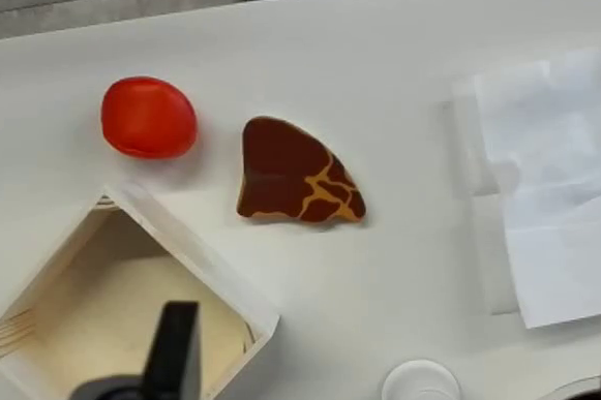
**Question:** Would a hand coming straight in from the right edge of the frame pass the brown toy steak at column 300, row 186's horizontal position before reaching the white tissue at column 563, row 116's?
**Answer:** no

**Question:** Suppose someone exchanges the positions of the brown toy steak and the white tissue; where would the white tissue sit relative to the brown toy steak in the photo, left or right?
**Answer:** left

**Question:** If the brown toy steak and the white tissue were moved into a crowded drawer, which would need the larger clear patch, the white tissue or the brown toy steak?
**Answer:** the white tissue

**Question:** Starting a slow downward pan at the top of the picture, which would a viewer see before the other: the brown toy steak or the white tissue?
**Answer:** the white tissue

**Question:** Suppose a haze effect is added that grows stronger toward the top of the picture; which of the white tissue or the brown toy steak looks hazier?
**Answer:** the white tissue

